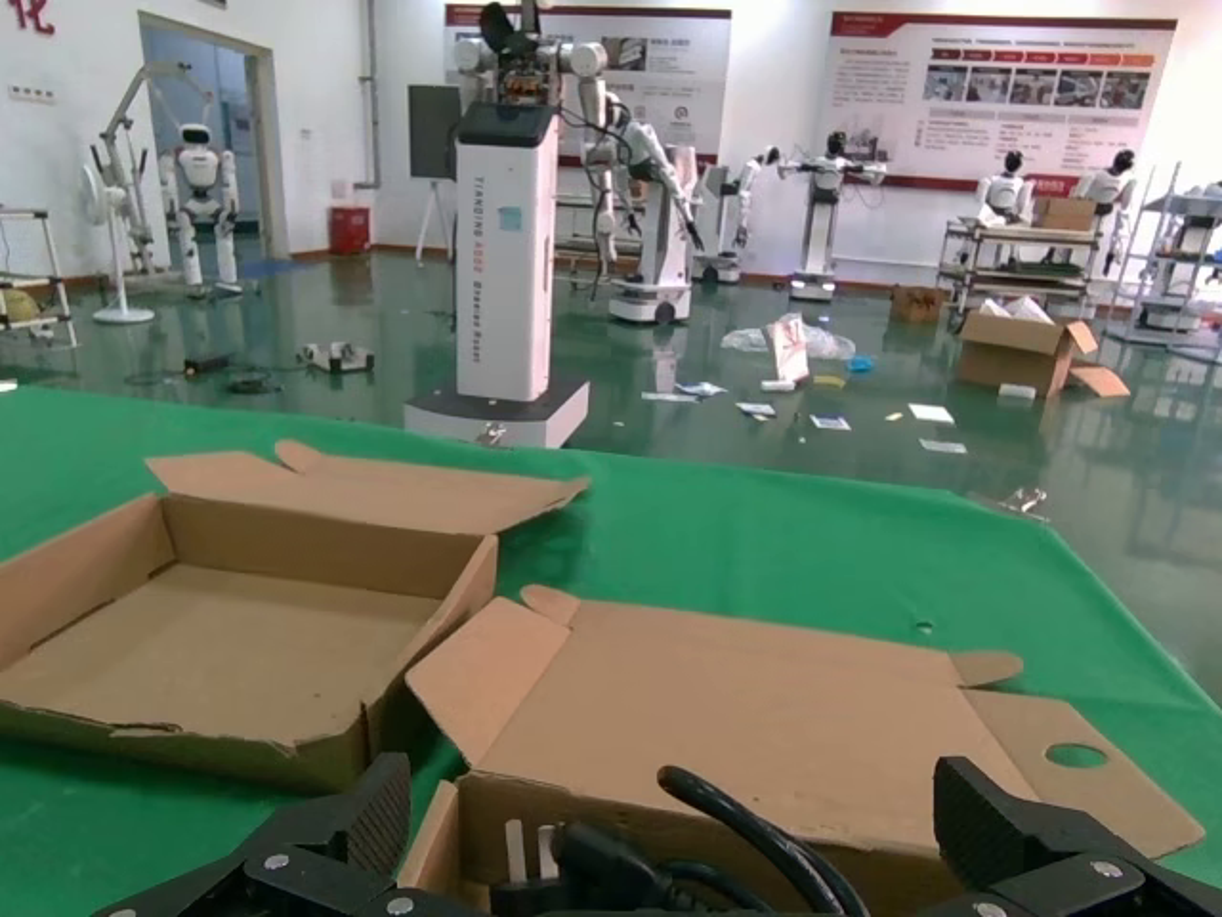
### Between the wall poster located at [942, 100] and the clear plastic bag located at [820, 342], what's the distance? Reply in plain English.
Looks like 2680 millimetres.

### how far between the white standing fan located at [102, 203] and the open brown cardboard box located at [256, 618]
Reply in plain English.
About 6021 millimetres apart.

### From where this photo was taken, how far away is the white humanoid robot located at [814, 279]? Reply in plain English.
The depth is 6339 millimetres.

